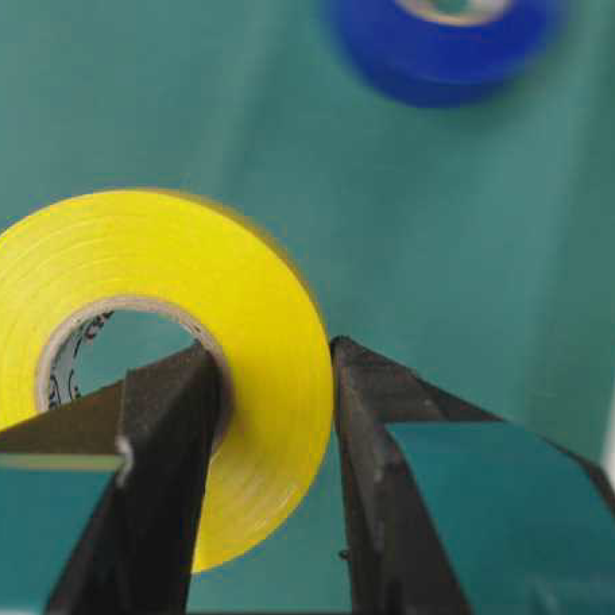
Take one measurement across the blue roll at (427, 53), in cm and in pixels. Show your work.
True size ≈ 5.7 cm
Edges: (348, 53), (537, 53)
Size in the image = 537 − 348 = 189 px
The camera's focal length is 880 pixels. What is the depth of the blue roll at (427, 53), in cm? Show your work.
Distance from the camera = focal length × true size / size in the image = 880 × 5.7 / 189 = 26.5 cm
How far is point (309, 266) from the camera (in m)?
0.27
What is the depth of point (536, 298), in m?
0.27
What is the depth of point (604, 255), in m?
0.28
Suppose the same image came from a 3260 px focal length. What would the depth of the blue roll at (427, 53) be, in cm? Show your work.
Distance from the camera = focal length × true size / size in the image = 3260 × 5.7 / 189 = 98.3 cm
